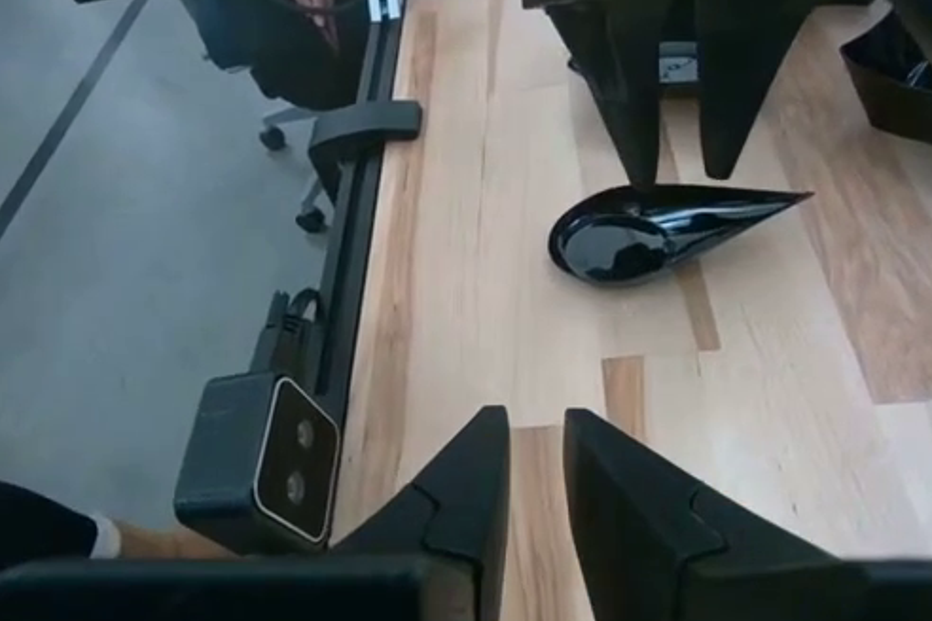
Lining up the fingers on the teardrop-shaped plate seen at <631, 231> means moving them 0.053 m to the right and 0.004 m up.
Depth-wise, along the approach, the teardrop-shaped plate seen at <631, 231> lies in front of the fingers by 0.156 m.
